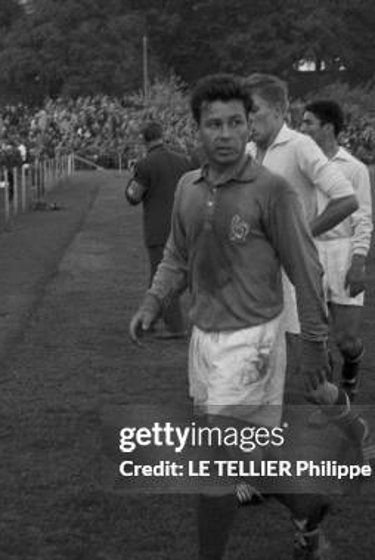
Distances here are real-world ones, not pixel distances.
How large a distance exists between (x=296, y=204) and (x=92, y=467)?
2900 millimetres

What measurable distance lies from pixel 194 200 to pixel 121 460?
212 cm

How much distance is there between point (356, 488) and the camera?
6.34 m

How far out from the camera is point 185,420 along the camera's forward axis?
516 cm

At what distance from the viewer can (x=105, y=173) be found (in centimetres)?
5222

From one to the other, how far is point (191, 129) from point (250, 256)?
56951 millimetres

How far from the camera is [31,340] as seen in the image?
37.4 feet

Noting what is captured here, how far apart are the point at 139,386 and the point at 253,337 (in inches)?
185

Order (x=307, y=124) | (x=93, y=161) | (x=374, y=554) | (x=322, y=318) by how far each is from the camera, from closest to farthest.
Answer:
(x=322, y=318)
(x=374, y=554)
(x=307, y=124)
(x=93, y=161)

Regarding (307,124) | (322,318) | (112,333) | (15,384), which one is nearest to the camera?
(322,318)

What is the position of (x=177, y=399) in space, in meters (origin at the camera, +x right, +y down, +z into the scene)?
(-0.07, 0.87, 8.62)

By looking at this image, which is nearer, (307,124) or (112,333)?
(307,124)

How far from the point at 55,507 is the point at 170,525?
2.17 ft

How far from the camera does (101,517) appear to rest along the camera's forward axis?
19.4 ft

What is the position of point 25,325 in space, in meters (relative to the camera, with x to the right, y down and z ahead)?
(-1.68, 0.48, 12.35)

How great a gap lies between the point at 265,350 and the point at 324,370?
0.77ft

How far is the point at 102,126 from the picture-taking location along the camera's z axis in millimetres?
61009

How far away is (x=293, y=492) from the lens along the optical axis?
4982mm

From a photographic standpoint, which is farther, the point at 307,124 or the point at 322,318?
the point at 307,124

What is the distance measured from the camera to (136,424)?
636 cm

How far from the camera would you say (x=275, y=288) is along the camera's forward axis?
4576mm

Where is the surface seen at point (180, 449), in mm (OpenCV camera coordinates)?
(-28, 714, 5001)

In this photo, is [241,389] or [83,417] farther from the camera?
[83,417]
